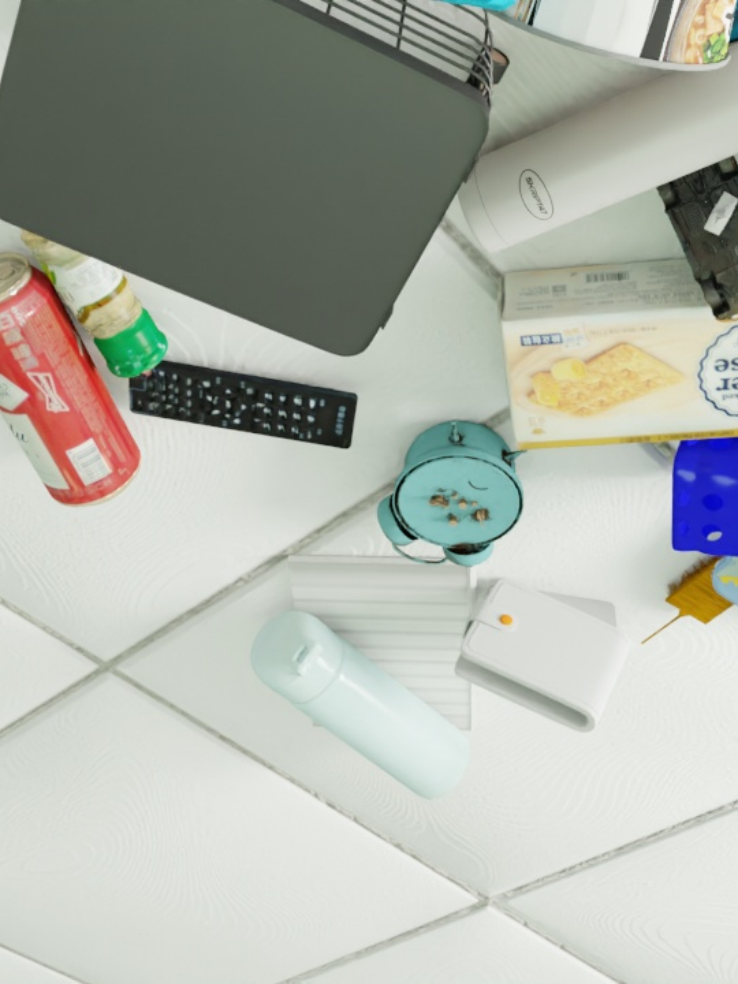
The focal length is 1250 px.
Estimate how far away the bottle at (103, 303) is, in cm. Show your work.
Opposite edges: (28, 231), (126, 378)
Real size across the view ≈ 10.8 cm
Size in pixels = √((126 − 28)² + (378 − 231)²) = 177 px
Distance from the camera = focal length × real size ÷ size in pixels = 1250 × 10.8 ÷ 177 = 76.3 cm
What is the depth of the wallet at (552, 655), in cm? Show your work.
Opposite edges: (473, 614), (618, 676)
Real size across the view ≈ 11.9 cm
Size in pixels = √((618 − 473)² + (676 − 614)²) = 158 px
Distance from the camera = focal length × real size ÷ size in pixels = 1250 × 11.9 ÷ 158 = 94.1 cm
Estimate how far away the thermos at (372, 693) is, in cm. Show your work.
Opposite edges: (260, 628), (458, 783)
Real size across the view ≈ 20.3 cm
Size in pixels = √((458 − 260)² + (783 − 628)²) = 251 px
Distance from the camera = focal length × real size ÷ size in pixels = 1250 × 20.3 ÷ 251 = 101.1 cm
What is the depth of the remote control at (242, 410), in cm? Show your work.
Opposite edges: (128, 382), (353, 421)
Real size across the view ≈ 15.2 cm
Size in pixels = √((353 − 128)² + (421 − 382)²) = 228 px
Distance from the camera = focal length × real size ÷ size in pixels = 1250 × 15.2 ÷ 228 = 83.3 cm
